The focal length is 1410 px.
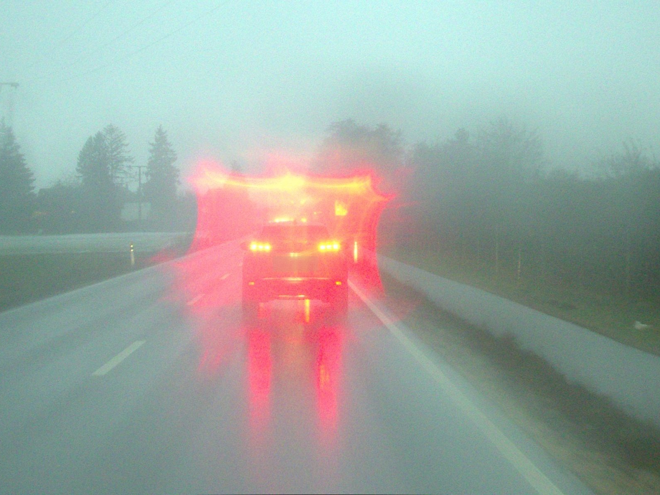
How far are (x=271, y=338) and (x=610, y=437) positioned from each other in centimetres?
1156

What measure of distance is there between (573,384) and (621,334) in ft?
27.5

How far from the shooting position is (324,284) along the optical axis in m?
22.2

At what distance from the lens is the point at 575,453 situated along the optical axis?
389 inches

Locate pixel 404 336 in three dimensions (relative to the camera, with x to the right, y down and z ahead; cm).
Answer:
(102, 122, 1950)

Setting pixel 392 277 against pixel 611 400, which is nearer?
pixel 611 400

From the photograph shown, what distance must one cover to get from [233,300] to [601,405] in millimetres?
10078

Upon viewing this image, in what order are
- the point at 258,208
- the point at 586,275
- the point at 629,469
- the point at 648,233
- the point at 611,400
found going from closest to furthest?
the point at 629,469 → the point at 611,400 → the point at 258,208 → the point at 648,233 → the point at 586,275

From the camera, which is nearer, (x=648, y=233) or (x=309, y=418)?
(x=309, y=418)

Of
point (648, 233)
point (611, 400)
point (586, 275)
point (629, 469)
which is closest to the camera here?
point (629, 469)

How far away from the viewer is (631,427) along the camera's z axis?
11.7 metres

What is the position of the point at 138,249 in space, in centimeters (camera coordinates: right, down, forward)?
(-725, 9, 5335)

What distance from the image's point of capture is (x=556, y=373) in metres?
15.7

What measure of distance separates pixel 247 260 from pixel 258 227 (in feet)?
1.78

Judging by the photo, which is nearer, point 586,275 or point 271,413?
point 271,413

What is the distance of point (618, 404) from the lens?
42.6 ft

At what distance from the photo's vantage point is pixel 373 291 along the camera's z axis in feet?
73.2

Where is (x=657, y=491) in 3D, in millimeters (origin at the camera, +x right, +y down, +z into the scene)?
(2014, 1488, 8722)

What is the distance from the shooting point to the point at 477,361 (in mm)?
16634

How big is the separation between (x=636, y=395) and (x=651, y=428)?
360 centimetres

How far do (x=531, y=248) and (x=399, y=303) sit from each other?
2524 centimetres

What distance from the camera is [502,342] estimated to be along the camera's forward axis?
18.6 metres

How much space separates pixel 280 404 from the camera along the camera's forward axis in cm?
2217
